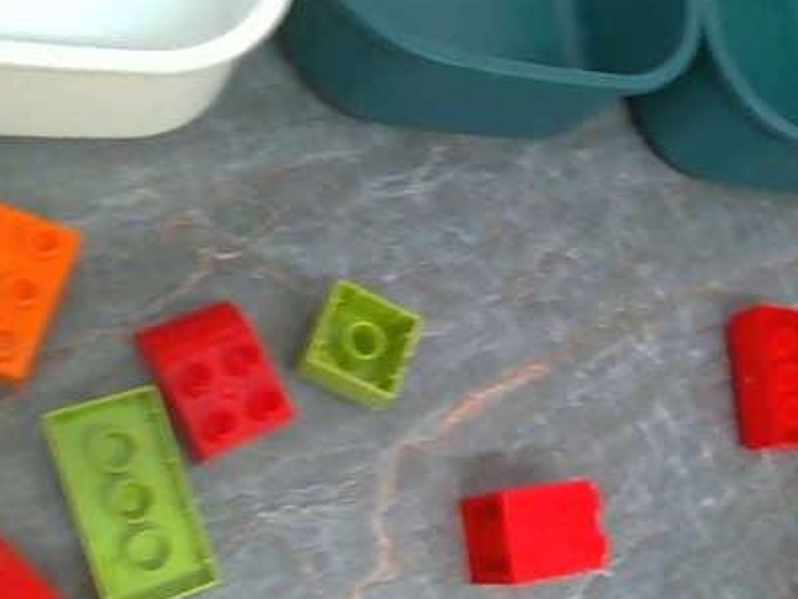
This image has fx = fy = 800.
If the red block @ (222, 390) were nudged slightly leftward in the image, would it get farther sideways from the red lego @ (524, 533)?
yes
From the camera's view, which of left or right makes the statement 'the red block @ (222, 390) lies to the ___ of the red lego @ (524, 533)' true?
left
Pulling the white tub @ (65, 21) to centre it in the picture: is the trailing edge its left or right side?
left
